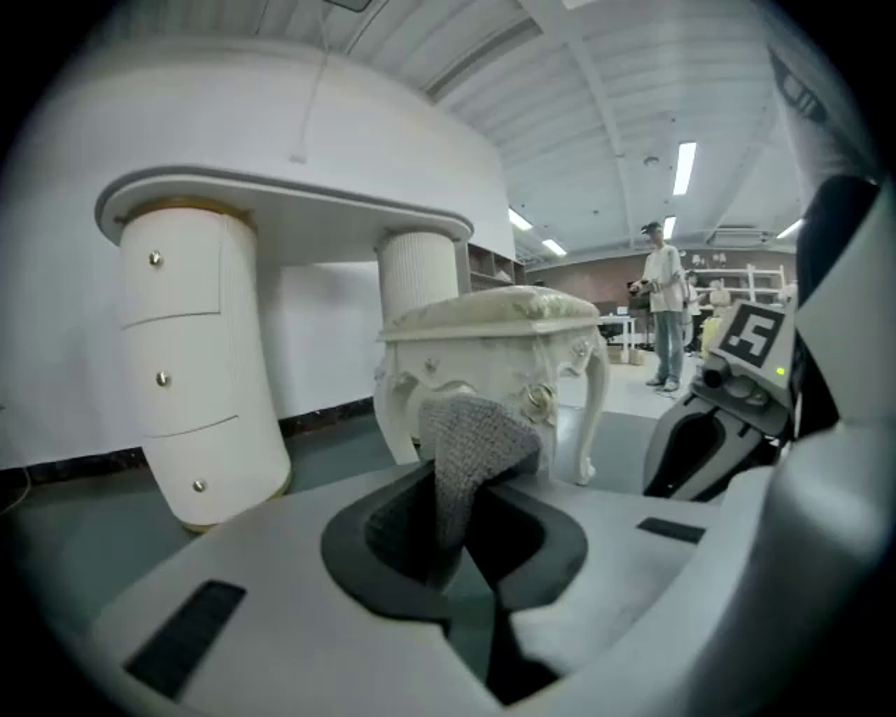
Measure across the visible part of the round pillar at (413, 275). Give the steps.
Real size ≈ 25.7 cm
Edge pixels: (380, 279), (457, 272)
Apparent size = √((457 - 380)² + (279 - 272)²) = 77 px
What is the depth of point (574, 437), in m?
0.64
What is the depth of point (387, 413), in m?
0.32
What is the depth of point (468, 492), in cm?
8.5
